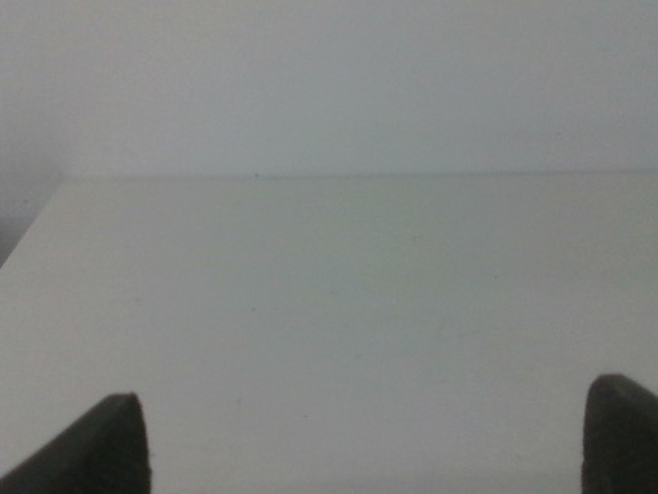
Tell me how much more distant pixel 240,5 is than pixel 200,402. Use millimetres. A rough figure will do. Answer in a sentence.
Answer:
It's 198 millimeters deeper.
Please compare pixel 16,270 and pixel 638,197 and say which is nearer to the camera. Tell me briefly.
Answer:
Closer: pixel 16,270
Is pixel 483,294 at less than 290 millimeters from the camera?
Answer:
no
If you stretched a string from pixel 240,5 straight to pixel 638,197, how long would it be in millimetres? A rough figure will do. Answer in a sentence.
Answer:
It's about 368 millimeters.
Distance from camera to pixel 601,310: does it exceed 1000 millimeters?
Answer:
no
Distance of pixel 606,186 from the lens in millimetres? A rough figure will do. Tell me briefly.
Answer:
Close to 636 millimeters.
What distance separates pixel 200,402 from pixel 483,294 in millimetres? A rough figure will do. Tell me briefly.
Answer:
200 millimeters
